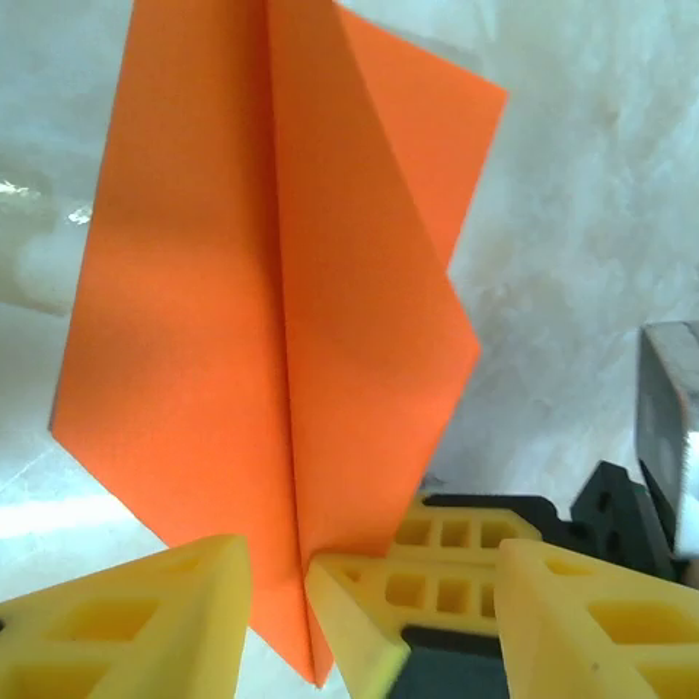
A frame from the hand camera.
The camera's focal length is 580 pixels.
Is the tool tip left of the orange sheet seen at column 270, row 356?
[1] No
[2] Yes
1
